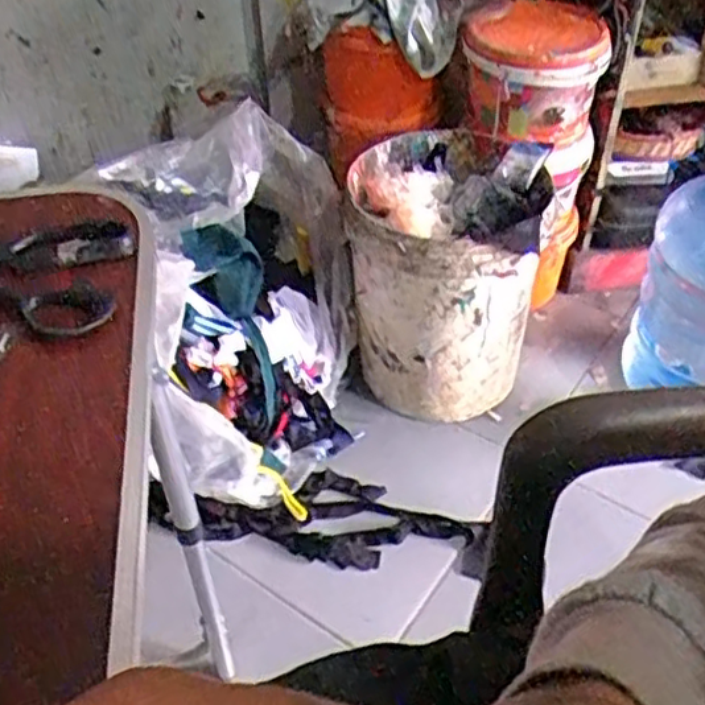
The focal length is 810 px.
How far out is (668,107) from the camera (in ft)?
4.185

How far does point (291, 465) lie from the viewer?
1203mm

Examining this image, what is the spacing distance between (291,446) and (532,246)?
455 mm

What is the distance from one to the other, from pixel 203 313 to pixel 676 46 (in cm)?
79.9

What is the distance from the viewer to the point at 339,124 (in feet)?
3.946

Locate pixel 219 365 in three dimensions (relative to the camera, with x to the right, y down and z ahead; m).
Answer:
(-0.181, 0.017, 1.115)

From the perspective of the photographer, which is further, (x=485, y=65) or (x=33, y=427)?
(x=485, y=65)

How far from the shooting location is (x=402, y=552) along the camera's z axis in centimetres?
113.3

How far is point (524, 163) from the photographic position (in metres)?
1.127

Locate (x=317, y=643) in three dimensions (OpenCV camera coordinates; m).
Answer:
(-0.044, 0.367, 1.048)

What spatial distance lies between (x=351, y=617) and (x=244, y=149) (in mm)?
639

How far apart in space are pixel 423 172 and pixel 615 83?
31.7 cm

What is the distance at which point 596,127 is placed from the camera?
4.002 feet

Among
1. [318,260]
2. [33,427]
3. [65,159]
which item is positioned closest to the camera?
[33,427]

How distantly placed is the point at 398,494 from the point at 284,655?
0.938ft

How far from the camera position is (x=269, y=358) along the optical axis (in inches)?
46.48

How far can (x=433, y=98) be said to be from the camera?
122.6cm

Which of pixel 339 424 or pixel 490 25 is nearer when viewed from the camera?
pixel 490 25

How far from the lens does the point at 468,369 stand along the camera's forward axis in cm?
119.8

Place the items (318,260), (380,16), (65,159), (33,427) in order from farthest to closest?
(65,159) > (318,260) > (380,16) > (33,427)

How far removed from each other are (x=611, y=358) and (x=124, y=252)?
1004 millimetres

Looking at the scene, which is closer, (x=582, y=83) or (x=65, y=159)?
(x=582, y=83)

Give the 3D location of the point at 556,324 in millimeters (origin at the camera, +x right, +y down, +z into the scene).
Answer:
(355, -49, 1410)
